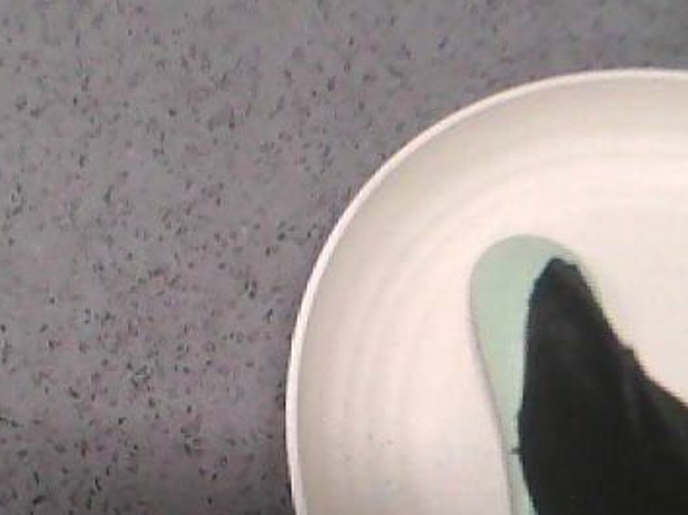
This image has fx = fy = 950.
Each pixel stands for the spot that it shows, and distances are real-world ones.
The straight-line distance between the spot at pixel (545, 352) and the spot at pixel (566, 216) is 197 millimeters.
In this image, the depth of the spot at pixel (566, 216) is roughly 302 millimeters.
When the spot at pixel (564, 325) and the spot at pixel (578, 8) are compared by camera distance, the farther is the spot at pixel (578, 8).
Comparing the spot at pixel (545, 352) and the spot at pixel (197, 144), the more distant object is the spot at pixel (197, 144).
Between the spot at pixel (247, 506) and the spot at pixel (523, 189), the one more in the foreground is the spot at pixel (247, 506).
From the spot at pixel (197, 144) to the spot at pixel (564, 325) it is 217 millimeters.
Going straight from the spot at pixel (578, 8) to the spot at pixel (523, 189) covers 90 millimeters.
